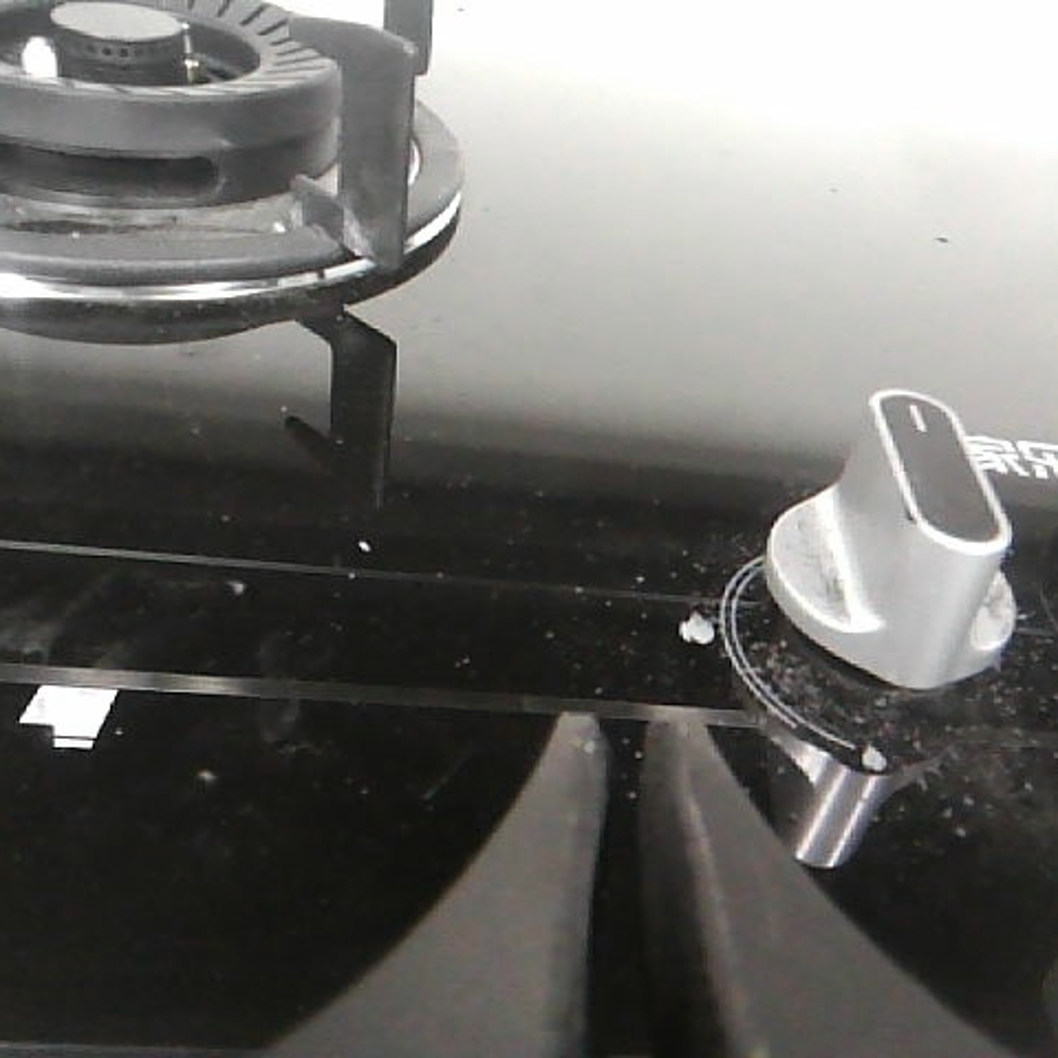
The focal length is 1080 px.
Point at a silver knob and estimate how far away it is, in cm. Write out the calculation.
Pixel: (882, 563)
Opposite edges: (836, 655), (977, 471)
Apparent size = √((977 - 836)² + (655 - 471)²) = 232 px
Actual size ≈ 3.7 cm
Depth = focal length · actual size / apparent size = 1080 · 3.7 / 232 = 17.2 cm
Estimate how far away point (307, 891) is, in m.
0.139
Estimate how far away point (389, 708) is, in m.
0.165
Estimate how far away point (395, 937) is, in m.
0.136
